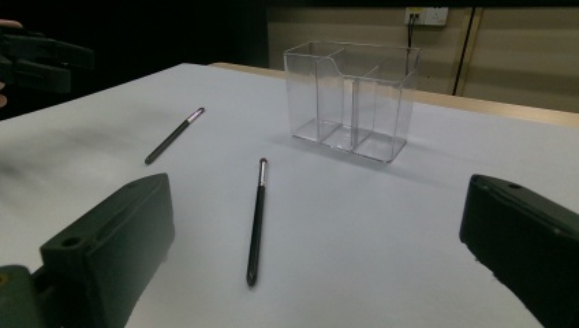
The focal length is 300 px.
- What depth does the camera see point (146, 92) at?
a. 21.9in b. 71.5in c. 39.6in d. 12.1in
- a.
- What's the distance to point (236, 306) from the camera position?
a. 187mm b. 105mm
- a.
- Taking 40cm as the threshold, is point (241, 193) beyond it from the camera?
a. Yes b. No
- b.
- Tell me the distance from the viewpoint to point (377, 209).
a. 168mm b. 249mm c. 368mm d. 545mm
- b.
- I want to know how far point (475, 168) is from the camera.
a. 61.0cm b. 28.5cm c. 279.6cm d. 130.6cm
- b.
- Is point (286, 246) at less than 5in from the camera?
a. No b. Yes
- a.
